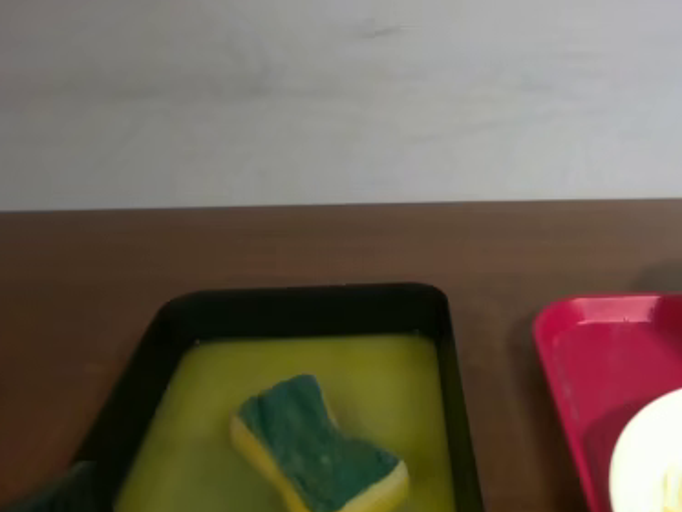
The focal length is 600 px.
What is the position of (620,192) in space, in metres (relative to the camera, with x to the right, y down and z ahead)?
(0.295, -0.067, 0.601)

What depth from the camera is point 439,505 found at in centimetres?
28.5

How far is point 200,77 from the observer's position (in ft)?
1.984

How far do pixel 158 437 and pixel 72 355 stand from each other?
0.418 feet

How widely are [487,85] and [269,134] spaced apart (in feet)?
0.732

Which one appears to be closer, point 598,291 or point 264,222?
point 598,291

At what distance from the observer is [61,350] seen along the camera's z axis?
1.449 ft

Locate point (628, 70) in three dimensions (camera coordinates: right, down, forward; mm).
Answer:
(273, -177, 544)

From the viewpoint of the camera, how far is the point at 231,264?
0.540 m

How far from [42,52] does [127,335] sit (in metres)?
0.330

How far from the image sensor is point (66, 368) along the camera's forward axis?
42.0cm

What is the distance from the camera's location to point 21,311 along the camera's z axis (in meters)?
0.495

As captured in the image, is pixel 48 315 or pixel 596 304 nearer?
pixel 596 304

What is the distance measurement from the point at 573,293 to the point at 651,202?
0.714 feet

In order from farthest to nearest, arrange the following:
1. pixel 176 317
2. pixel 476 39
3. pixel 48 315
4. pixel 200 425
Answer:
pixel 476 39
pixel 48 315
pixel 176 317
pixel 200 425

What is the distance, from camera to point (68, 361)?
0.429 meters

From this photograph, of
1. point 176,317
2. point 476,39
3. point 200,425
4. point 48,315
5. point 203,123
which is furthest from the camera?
point 203,123

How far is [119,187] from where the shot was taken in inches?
26.44

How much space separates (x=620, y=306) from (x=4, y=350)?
44.4 centimetres

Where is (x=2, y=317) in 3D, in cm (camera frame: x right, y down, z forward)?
(-26.1, 4.8, 48.9)

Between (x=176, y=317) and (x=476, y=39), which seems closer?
(x=176, y=317)

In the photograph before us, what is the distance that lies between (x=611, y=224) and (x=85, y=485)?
0.554 metres

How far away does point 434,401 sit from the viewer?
13.79 inches
